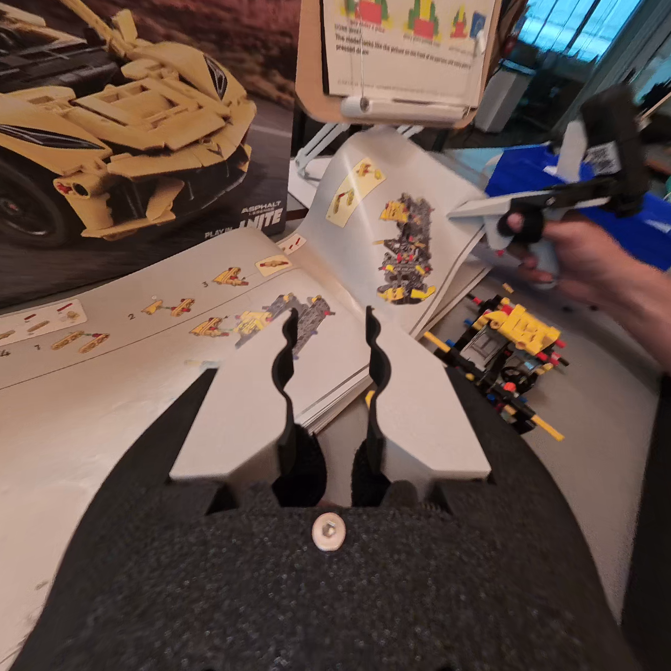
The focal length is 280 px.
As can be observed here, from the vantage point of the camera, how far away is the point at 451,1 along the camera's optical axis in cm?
32.4

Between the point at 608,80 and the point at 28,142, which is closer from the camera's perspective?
the point at 28,142

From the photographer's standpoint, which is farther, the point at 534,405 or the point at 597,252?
the point at 597,252

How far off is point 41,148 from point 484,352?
1.158ft

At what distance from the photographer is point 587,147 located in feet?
1.012

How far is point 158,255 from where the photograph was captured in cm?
25.9

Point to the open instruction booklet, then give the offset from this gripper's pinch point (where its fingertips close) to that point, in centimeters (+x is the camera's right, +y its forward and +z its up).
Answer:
[181, 326], offset (-12.3, 7.3, -0.8)

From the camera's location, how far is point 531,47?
4356 mm

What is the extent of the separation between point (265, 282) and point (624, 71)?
7.769 metres

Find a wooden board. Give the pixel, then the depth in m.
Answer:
(311, 70), 0.265 m

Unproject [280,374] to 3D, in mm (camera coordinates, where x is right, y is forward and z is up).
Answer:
(-19, 98, -14)

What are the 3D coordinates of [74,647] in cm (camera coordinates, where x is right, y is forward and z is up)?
(-3.5, 3.8, -4.2)

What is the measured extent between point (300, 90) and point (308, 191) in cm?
16.5

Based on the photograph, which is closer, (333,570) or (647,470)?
(333,570)

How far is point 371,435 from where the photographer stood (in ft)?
0.252

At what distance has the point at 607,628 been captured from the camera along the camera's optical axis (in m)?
0.043

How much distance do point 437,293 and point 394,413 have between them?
0.840ft

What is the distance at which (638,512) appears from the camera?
221 mm

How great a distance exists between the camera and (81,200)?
19.7 centimetres
